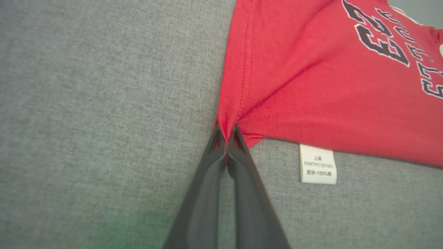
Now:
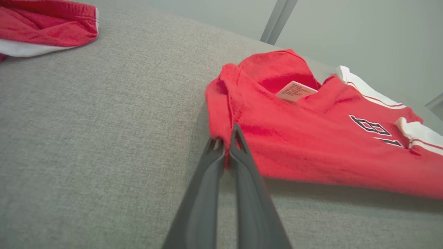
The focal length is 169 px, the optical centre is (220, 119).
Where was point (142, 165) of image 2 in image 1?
[164, 31]
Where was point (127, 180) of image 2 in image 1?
[148, 41]
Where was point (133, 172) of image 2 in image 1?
[154, 35]
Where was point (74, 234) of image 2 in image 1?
[89, 85]
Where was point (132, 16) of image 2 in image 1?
out of view
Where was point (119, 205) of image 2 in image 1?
[141, 65]
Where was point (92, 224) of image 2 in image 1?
[110, 77]
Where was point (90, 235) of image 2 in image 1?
[108, 88]
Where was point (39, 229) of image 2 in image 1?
[48, 75]
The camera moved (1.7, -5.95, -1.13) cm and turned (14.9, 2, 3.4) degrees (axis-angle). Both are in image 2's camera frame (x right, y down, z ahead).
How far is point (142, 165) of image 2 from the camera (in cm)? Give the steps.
In image 1: (164, 31)
Lens distortion: small
With the camera's turn undone = (164, 31) rotated by (-14.9, -2, -3.4) degrees = (159, 84)
Parallax in y = 84 − 165 = -81 px
Pixels from centre = 84 − 119 = -35 px
Depth = (focal length × move down − pixels from centre × move ahead) / parallax = (169 × (-5.95) − (-35) × (-1.13)) / (-81) = (-1005.55 − 39.55) / (-81) = -1045.1 / (-81) = 12.9 cm
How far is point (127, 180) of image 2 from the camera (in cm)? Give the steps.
In image 1: (148, 41)
Lens distortion: small
With the camera's turn undone = (148, 41) rotated by (-14.9, -2, -3.4) degrees = (144, 93)
Parallax in y = 93 − 180 = -87 px
Pixels from centre = 93 − 119 = -26 px
Depth = (focal length × move down − pixels from centre × move ahead) / parallax = (169 × (-5.95) − (-26) × (-1.13)) / (-87) = (-1005.55 − 29.38) / (-87) = -1034.93 / (-87) = 11.9 cm
